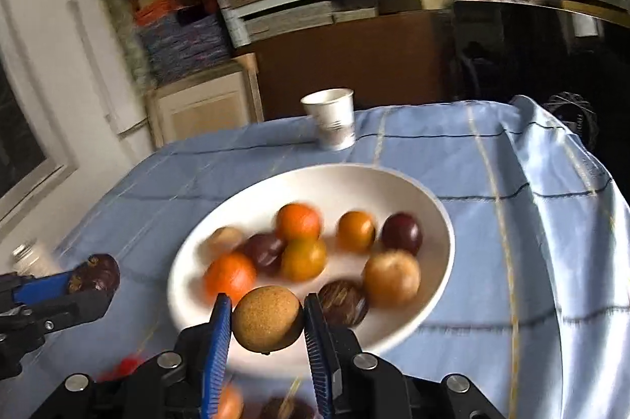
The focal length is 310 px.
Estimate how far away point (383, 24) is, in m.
0.960
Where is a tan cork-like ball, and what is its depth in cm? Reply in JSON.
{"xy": [268, 318], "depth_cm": 11.1}
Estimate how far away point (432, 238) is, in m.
0.241
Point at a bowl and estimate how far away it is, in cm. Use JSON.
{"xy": [429, 203], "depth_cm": 26.1}
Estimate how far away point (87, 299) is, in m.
0.151
